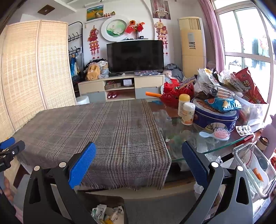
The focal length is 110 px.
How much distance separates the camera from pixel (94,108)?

25.1 in

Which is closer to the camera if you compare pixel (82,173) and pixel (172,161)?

pixel (82,173)

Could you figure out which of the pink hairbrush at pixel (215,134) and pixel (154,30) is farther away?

pixel (154,30)

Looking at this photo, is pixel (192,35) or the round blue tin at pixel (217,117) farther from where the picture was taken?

pixel (192,35)

